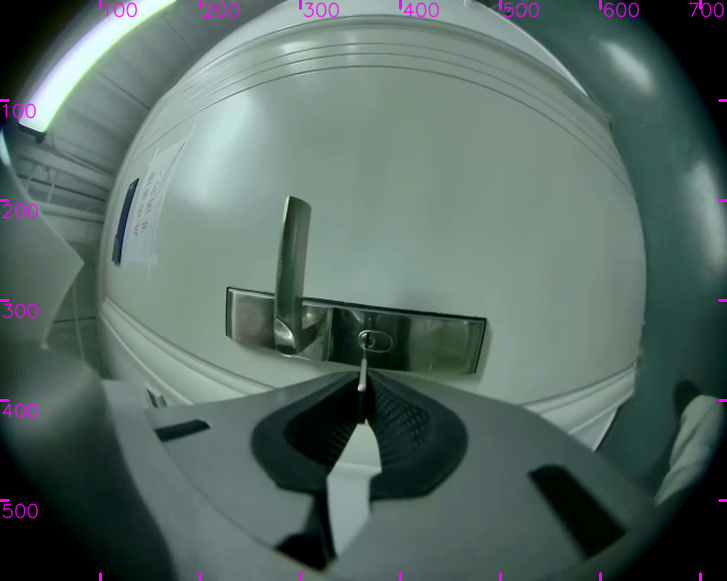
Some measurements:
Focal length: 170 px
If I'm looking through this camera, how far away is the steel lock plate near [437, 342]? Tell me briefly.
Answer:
The steel lock plate near [437, 342] lies at roughly 6.7 inches from the camera.
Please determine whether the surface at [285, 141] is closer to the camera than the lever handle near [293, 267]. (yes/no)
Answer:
no
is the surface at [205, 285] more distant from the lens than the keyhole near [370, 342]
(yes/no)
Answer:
yes
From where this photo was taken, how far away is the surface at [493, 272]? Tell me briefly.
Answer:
The camera sees the surface at [493, 272] at a depth of 6.7 inches.
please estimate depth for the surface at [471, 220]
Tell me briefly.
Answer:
Relative to the camera, the surface at [471, 220] sits at a depth of 6.8 inches.
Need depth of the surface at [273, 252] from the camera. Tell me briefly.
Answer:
The surface at [273, 252] has a depth from the camera of 7.5 inches.
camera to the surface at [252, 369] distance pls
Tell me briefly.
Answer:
The distance between the lens and the surface at [252, 369] is 7.8 inches.
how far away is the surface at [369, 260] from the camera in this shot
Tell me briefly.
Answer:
In camera coordinates, the surface at [369, 260] has a depth of 7.2 inches.
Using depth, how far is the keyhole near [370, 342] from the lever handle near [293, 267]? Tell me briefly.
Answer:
distance from the keyhole near [370, 342] to the lever handle near [293, 267] is roughly 4.2 inches
